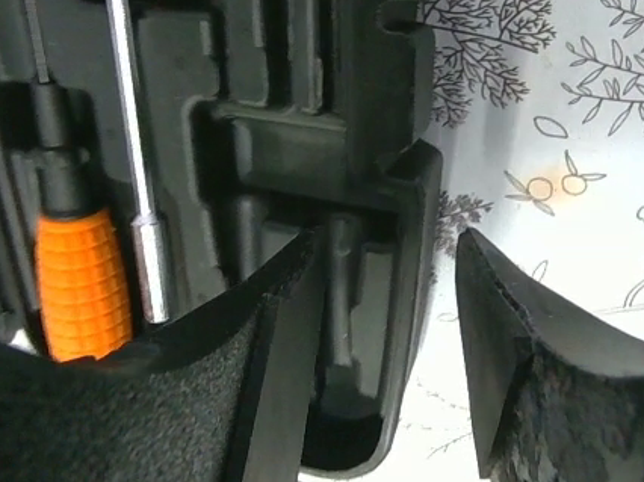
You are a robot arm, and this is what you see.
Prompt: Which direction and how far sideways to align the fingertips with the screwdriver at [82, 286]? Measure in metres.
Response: left 0.098 metres

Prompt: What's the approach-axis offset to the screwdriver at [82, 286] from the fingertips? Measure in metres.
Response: 0.010 metres

